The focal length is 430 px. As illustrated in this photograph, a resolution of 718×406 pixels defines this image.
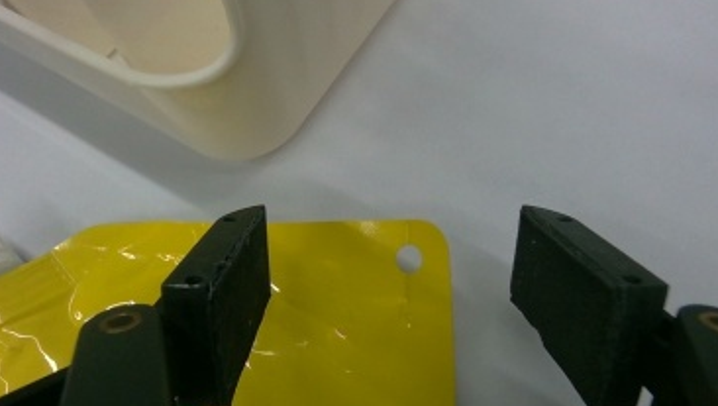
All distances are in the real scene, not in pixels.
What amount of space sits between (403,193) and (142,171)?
8.8 cm

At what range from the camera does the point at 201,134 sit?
0.386 feet

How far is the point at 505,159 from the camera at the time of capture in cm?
13.8

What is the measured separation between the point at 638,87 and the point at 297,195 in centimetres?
12.2

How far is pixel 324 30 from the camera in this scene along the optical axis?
11.9 cm

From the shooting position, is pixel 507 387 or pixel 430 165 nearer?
pixel 507 387

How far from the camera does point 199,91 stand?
0.10 meters

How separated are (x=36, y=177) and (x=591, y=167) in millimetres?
185

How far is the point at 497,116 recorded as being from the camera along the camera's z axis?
0.14m

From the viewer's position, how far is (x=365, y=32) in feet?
0.49

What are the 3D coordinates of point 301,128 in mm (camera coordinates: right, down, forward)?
(-20, -26, 147)

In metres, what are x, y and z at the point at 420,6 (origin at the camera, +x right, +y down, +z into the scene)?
(0.024, -0.077, 0.168)

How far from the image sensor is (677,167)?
0.437 feet

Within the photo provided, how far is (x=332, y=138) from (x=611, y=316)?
10.0 cm

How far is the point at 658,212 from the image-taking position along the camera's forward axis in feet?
0.42

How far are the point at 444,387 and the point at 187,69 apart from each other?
13.7 centimetres

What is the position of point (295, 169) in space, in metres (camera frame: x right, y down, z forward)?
(-0.021, -0.011, 0.141)

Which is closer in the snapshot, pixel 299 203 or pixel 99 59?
pixel 99 59

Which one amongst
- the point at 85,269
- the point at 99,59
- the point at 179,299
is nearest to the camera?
the point at 179,299

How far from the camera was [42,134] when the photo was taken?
0.15m

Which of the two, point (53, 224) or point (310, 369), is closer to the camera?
point (310, 369)

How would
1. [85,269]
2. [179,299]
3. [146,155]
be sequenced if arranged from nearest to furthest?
[179,299]
[85,269]
[146,155]

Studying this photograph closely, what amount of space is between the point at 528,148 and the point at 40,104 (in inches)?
6.97
